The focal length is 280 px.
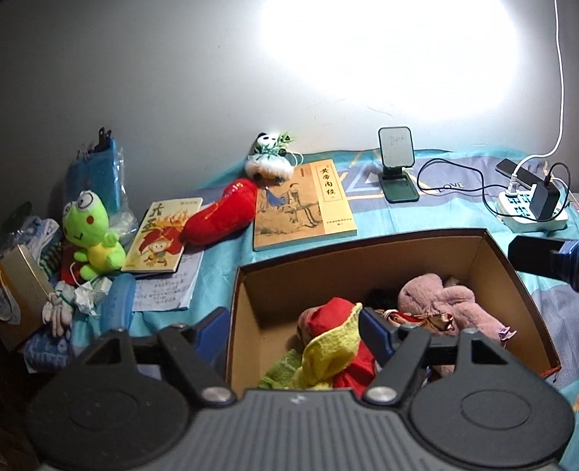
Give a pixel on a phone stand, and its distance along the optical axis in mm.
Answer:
(398, 170), 570 mm

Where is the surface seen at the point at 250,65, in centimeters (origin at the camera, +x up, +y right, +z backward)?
(34.8, -8.4, -49.8)

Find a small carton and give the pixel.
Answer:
(16, 295)

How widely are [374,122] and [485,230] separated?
384mm

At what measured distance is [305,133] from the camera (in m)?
0.606

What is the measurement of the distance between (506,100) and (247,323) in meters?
0.761

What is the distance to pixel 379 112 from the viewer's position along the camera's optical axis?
0.563 meters

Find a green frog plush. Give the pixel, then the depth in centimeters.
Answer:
(89, 234), 47.0 centimeters

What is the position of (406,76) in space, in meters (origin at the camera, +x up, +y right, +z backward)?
(0.344, 0.246, -0.499)

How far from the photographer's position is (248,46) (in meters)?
0.472

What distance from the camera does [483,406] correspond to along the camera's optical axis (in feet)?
0.147

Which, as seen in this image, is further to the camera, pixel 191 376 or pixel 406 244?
pixel 406 244

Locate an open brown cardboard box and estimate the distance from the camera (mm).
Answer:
(360, 246), 321 mm

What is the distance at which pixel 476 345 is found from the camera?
0.246 feet

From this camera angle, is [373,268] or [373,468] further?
[373,268]

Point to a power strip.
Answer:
[520, 223]

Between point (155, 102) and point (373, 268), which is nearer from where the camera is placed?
point (373, 268)

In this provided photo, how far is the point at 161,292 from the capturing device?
0.475 meters

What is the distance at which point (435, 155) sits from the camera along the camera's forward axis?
23.45 inches

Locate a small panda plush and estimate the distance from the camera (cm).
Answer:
[269,159], 57.4 cm

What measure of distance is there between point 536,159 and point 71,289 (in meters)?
1.182

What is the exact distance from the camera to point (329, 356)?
0.230 meters

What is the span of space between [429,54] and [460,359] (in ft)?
2.061
